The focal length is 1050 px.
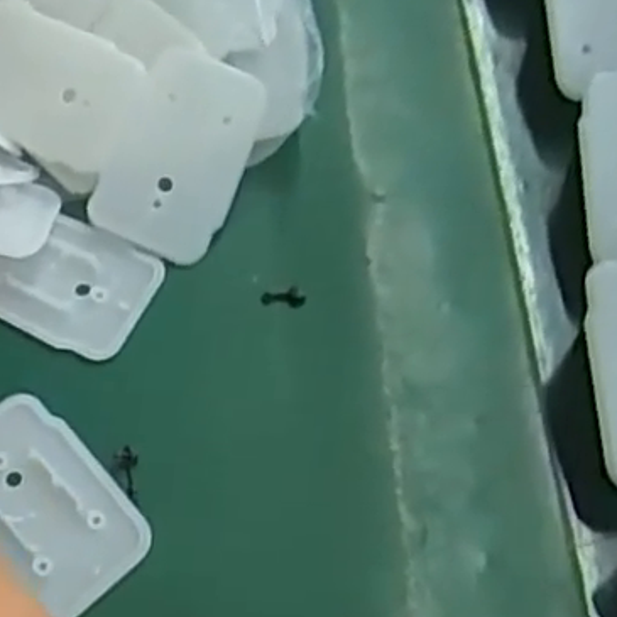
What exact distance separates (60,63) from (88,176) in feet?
0.132

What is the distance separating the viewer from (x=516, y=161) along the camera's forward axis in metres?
0.390

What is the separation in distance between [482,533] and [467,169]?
134mm

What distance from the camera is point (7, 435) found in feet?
1.051

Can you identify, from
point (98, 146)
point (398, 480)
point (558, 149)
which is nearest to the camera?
point (398, 480)

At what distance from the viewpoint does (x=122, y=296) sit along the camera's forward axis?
345 millimetres

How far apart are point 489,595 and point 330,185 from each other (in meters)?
0.147

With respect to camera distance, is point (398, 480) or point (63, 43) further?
point (63, 43)

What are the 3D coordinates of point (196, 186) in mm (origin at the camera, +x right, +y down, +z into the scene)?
(-38, -41, 357)

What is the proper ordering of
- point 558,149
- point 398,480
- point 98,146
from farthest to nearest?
point 558,149, point 98,146, point 398,480

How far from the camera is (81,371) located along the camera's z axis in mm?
334

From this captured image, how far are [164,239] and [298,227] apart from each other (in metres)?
0.046

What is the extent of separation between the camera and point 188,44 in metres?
0.362

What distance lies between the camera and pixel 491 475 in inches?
12.63

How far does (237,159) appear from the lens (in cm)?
36.2

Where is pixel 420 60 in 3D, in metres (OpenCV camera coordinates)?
(0.041, -0.093, 0.405)

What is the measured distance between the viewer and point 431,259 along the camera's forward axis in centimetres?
35.7

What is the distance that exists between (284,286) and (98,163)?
7.6 cm

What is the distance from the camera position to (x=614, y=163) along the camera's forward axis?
1.141ft

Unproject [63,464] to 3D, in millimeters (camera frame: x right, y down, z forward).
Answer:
(-76, 48, 317)

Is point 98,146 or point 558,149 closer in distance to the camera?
point 98,146

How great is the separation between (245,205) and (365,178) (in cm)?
4.2

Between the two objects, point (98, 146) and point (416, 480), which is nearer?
point (416, 480)
